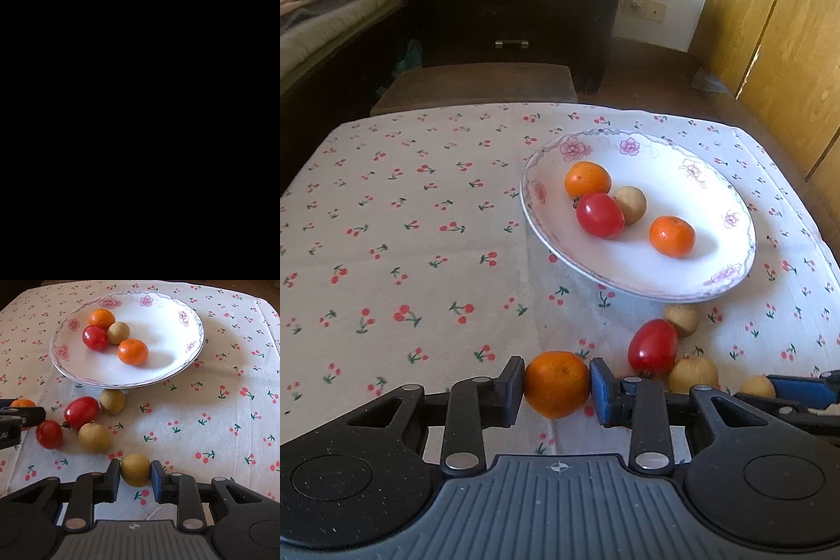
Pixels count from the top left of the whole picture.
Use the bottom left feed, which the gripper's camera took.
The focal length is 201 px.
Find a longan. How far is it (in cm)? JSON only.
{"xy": [135, 470], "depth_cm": 13.7}
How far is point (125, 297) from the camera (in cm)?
26.6
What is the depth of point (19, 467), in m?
0.188
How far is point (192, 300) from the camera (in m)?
0.296
